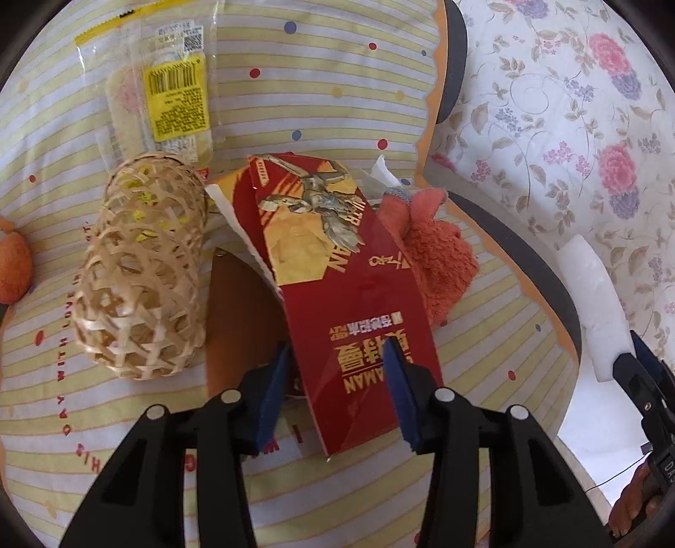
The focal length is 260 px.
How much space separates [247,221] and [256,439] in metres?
0.133

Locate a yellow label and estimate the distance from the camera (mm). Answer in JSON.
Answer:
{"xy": [177, 93], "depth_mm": 126}

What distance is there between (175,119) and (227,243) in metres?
0.115

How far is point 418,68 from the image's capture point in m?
0.232

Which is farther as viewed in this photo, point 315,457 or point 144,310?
point 315,457

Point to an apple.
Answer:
(13,270)

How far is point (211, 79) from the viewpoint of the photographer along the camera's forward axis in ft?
0.470

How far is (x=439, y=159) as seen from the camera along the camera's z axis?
1.885 ft

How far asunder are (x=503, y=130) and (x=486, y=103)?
0.242ft

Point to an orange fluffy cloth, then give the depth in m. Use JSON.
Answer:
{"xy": [439, 261], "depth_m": 0.170}

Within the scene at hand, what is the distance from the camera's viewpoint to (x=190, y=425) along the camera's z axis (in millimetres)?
61

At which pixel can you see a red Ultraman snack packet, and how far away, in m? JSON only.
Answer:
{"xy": [359, 312], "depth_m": 0.124}

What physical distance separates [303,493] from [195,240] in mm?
143

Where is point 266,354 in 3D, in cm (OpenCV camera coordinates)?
(-3.5, 3.5, 12.3)

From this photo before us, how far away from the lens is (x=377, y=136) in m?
0.285

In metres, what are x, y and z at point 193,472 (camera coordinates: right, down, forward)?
(-0.067, 0.087, 0.083)

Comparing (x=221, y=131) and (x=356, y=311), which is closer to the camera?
(x=356, y=311)

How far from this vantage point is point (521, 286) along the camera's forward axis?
237 mm

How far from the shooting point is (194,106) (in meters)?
0.142

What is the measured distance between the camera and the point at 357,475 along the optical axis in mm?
104

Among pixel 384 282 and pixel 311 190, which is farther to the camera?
pixel 311 190

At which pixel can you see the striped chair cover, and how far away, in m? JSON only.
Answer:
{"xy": [295, 498], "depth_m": 0.089}

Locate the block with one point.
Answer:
(591,295)
